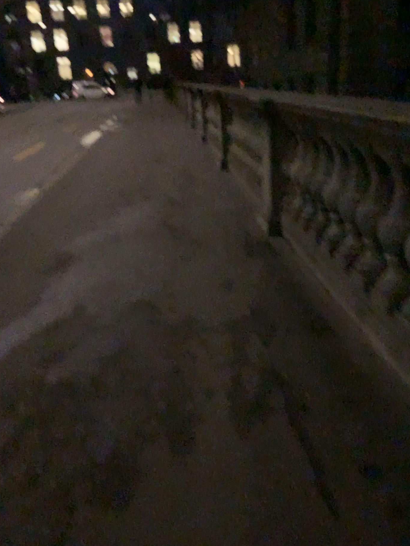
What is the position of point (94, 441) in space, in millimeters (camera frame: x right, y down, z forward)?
(-419, 638, 1820)

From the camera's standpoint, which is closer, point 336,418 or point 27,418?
point 336,418

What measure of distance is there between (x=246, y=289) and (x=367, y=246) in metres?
0.87

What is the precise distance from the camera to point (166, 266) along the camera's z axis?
11.3ft

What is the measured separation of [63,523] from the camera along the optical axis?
1498 mm

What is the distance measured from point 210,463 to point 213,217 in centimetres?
303

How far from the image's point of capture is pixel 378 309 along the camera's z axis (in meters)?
2.17

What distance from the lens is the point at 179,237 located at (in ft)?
13.2

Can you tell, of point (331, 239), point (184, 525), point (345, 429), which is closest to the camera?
point (184, 525)

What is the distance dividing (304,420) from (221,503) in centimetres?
48

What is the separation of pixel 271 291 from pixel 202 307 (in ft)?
1.44

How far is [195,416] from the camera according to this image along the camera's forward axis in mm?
1911

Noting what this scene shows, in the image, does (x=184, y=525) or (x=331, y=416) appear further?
(x=331, y=416)

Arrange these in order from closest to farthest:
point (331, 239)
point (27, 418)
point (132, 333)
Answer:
point (27, 418) → point (132, 333) → point (331, 239)

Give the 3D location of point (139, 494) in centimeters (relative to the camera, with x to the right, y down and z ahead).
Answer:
(-21, 72, 156)

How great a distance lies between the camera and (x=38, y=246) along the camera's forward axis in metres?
4.12

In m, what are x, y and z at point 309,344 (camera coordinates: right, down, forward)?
(0.50, 0.35, 2.31)

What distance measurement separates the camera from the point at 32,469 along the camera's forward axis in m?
1.71

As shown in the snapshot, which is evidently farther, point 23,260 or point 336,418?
point 23,260

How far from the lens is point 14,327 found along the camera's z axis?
2734mm

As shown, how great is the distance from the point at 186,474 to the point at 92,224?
11.0ft

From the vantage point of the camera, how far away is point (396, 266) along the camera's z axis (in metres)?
2.11

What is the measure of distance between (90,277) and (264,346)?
153cm
